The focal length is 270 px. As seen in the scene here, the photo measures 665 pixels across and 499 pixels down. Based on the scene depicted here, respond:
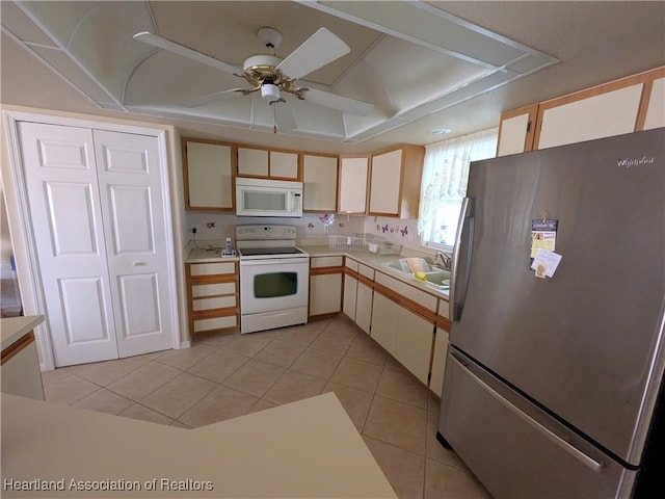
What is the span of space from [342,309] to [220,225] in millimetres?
1823

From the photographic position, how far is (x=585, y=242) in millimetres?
983

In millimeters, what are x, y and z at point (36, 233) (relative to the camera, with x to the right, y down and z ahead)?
(-2318, -126, 2137)

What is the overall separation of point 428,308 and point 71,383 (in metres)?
2.89

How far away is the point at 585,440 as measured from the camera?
39.5 inches

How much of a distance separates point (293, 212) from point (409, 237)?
1388 millimetres

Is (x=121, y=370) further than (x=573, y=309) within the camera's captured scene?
Yes

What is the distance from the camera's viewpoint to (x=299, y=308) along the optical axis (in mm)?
3219

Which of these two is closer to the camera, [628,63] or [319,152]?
[628,63]

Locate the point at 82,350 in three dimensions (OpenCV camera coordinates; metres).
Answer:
(-2.20, 0.89, 2.40)

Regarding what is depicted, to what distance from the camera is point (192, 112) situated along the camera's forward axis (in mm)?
2137

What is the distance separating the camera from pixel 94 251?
2.30 m

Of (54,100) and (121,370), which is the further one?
(121,370)

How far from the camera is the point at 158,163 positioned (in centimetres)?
239

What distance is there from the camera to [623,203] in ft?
2.94

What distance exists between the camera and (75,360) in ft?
7.82

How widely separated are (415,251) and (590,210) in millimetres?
2090

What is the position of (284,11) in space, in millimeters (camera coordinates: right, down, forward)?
(-244, -1200, 1378)

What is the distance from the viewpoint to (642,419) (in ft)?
2.84

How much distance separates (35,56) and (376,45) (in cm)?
171

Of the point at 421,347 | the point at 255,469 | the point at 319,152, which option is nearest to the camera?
the point at 255,469

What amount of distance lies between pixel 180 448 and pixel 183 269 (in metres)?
2.33

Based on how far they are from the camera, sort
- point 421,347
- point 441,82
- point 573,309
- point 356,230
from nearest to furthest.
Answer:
point 573,309, point 441,82, point 421,347, point 356,230
